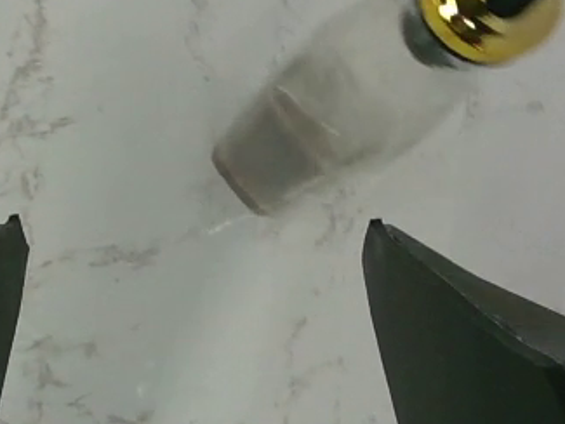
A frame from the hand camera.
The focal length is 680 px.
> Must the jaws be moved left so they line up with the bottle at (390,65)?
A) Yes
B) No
B)
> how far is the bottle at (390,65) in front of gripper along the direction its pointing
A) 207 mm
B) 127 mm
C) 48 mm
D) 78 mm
D)
